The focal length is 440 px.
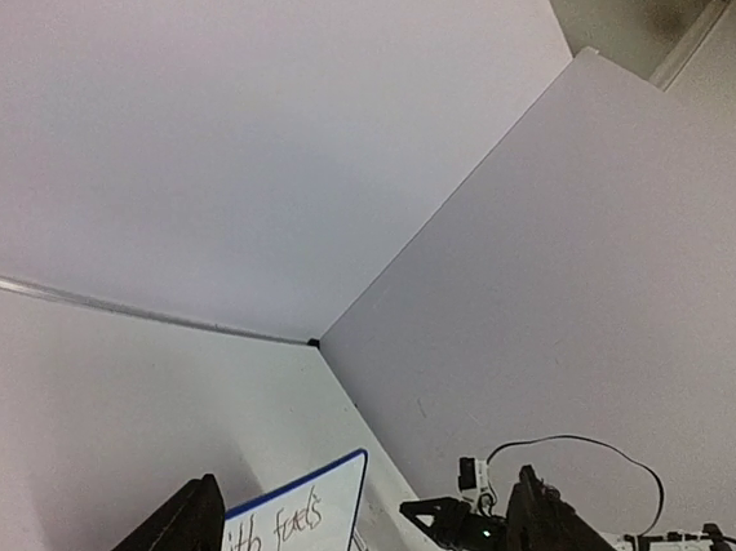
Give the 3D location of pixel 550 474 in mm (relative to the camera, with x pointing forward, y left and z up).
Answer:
(713, -340, -369)

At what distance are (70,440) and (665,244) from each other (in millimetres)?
974

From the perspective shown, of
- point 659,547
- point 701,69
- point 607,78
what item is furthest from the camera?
point 701,69

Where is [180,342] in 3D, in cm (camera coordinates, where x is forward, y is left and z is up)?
(69.3, 31.8, -11.3)

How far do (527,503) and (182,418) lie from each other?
58.8 centimetres

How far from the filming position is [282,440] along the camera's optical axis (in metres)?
0.684

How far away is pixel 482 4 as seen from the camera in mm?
644

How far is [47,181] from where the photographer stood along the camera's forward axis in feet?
1.533

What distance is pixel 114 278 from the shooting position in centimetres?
62.7

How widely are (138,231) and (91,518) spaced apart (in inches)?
16.35

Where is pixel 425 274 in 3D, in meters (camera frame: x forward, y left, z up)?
(0.980, -0.129, 0.003)

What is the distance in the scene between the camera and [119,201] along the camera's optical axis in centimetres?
55.6

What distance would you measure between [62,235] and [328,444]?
570 mm

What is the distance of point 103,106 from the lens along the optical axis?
456 millimetres

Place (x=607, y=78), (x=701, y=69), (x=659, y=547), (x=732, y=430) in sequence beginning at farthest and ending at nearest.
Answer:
(x=701, y=69) > (x=607, y=78) > (x=732, y=430) > (x=659, y=547)

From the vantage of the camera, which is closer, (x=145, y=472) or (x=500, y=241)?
(x=145, y=472)

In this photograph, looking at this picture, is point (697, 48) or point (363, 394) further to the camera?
point (697, 48)

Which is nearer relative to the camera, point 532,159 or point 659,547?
point 659,547

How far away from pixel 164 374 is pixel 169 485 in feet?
0.637

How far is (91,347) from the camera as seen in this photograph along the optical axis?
0.533m

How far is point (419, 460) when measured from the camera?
0.868 m

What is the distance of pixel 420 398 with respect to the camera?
91.0cm

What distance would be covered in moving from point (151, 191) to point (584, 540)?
0.646 m
